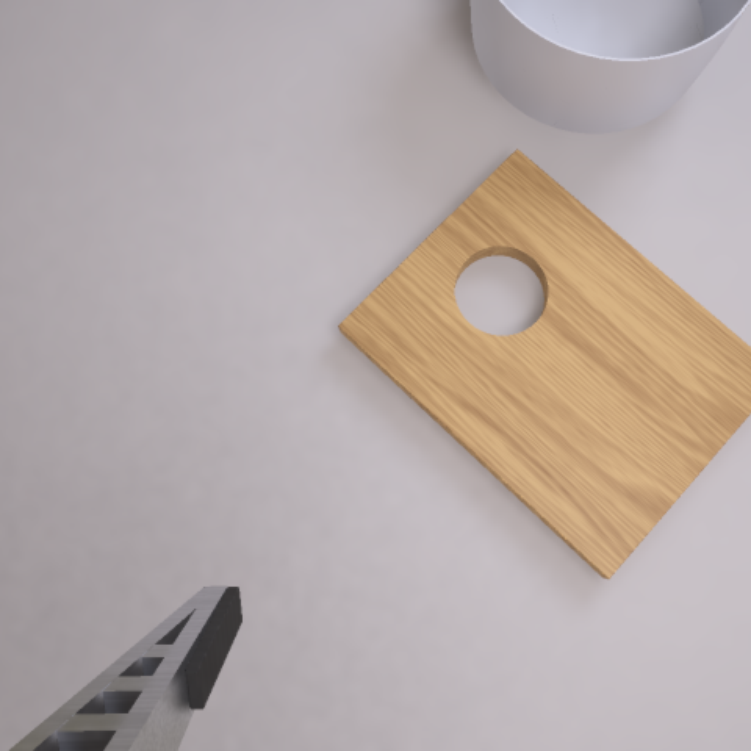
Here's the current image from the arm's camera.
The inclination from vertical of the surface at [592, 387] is 90°.
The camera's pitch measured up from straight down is 13°.
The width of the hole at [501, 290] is 2.0 in.
